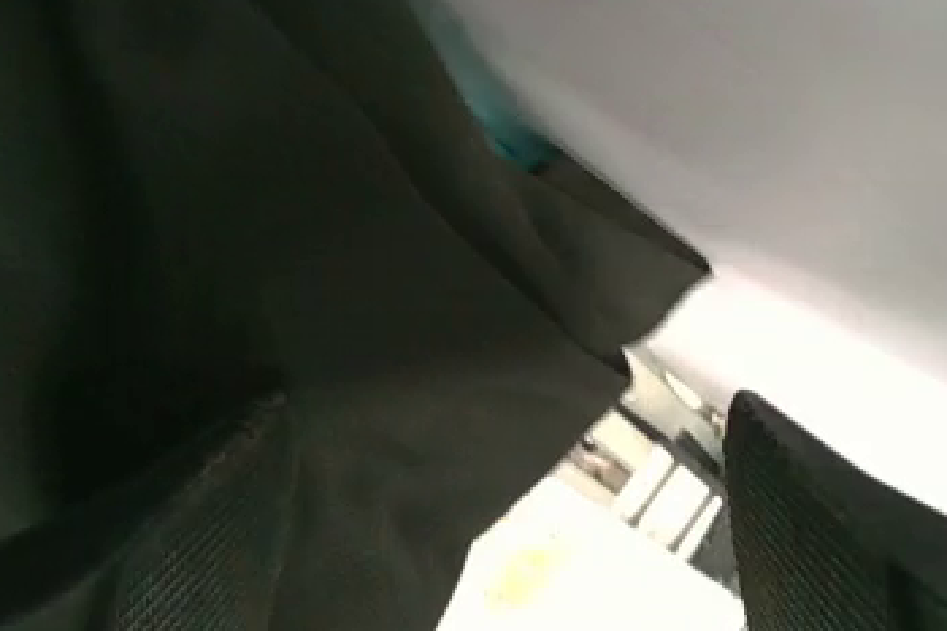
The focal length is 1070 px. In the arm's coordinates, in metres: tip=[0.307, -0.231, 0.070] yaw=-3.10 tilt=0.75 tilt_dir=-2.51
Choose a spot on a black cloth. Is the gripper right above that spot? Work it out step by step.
Black cloth: at (123, 329)
Spot straight below the gripper: (444, 368)
Offset right in the image ≈ -0.041 m
Offset up in the image ≈ 0.016 m
Image right, in the arm's axes = (cos(yaw), sin(yaw)) = (cos(-3.10), sin(-3.10)) = (-0.999, -0.042)
Image up, in the arm's axes = (-sin(yaw), cos(yaw)) = (0.042, -0.999)
Move = offset right × image right + offset up × image up = -0.041 × (-0.999, -0.042) + 0.016 × (0.042, -0.999) = (0.042, -0.014) m
New position = tip + move = (0.307, -0.231) + (0.042, -0.014) = (0.349, -0.245) m
Distance to move = √(0.042² + (-0.014)²) = 0.044 m
Lined up (within 0.02 m)? 0.044 ≥ 0.02, so no
